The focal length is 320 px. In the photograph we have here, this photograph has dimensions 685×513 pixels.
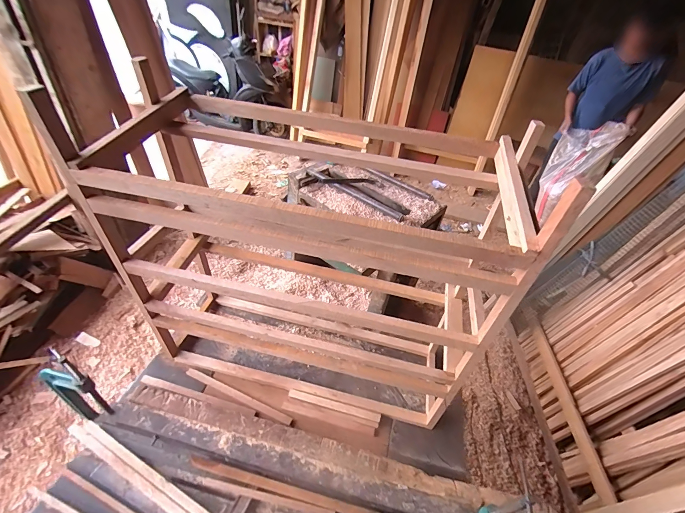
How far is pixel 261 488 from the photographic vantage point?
636 millimetres

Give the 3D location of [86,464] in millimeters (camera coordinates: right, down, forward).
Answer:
(-509, 413, 653)

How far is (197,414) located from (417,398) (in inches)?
20.14

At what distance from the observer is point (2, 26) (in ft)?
4.03

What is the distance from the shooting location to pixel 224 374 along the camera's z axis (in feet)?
2.64

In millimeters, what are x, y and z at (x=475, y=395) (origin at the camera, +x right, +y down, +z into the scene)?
(631, 659, 1523)

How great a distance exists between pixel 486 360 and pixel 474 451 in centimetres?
44.9

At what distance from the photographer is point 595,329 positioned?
1.39 m

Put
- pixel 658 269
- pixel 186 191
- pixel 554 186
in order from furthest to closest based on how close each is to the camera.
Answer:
1. pixel 554 186
2. pixel 658 269
3. pixel 186 191

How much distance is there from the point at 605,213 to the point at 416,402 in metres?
1.34

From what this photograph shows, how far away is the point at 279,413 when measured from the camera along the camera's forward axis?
747 mm

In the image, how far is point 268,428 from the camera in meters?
0.67

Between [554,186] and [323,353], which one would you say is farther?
[554,186]

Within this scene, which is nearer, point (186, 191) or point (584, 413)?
point (186, 191)

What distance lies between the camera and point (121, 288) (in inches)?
75.70

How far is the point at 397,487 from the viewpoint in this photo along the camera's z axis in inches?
24.48

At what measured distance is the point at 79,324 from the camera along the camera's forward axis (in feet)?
5.75

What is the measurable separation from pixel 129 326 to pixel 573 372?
2.16m

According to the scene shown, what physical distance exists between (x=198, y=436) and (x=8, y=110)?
196.2 centimetres

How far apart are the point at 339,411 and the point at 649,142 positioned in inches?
61.69

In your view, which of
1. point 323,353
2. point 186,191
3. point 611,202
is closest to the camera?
point 186,191

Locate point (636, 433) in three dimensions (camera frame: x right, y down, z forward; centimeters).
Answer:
(104.6, 62.9, 112.9)

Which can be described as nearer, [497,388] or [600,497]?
[600,497]
